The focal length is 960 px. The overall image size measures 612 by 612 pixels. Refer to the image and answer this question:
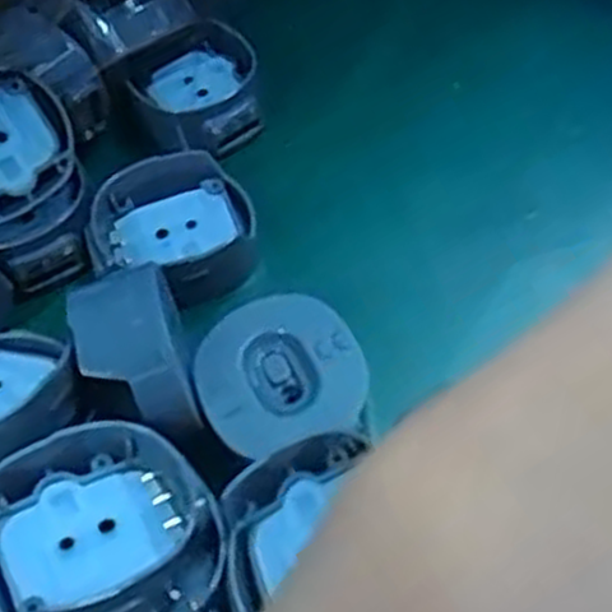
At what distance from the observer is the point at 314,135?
19.7 cm

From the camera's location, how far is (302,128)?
0.20 meters

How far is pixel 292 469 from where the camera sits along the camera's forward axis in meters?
0.14

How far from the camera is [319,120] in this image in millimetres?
198

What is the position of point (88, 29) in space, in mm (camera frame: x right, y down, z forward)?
(-42, -54, 184)

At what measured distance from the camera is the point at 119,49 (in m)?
0.18

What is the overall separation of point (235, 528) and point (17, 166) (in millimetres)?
76

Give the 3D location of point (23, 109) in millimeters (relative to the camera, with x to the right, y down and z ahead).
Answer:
(-49, -35, 169)

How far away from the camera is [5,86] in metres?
0.17

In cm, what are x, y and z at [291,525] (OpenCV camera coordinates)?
(-0.2, 2.8, 13.4)

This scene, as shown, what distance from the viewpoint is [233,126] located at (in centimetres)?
18.6

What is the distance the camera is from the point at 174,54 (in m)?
0.20

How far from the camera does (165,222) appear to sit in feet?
0.58
